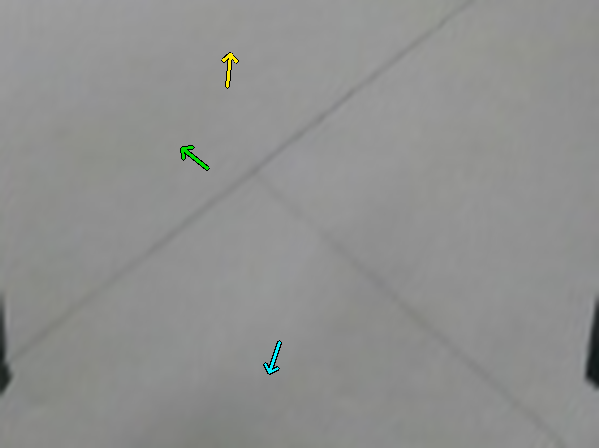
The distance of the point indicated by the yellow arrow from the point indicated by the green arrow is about 2.4 centimeters.
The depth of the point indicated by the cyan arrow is 14.8 centimeters.
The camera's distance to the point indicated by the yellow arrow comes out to 18.1 centimeters.
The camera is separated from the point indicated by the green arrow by 16.9 centimeters.
